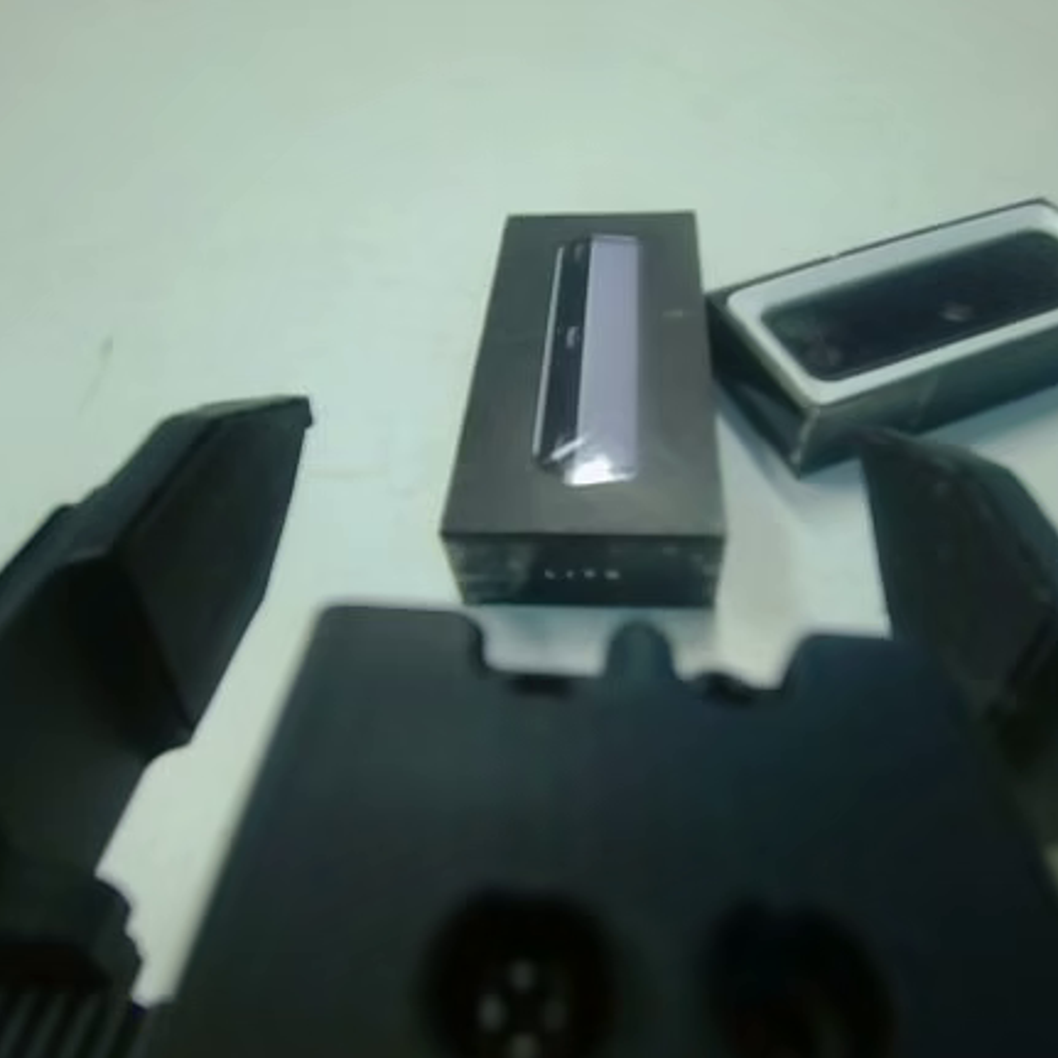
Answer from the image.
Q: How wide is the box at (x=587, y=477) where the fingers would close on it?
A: The box at (x=587, y=477) has a width of 5.1 centimeters.
